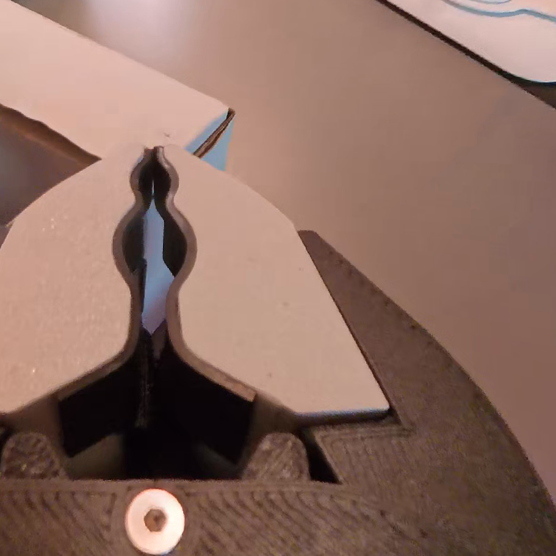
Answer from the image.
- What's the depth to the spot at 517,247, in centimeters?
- 30.8 cm
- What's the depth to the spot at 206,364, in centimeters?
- 7.4 cm
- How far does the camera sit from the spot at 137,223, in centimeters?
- 9.7 cm
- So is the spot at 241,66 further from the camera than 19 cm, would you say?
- yep
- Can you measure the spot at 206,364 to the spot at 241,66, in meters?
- 0.316 m
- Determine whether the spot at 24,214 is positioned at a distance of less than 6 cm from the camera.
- nope
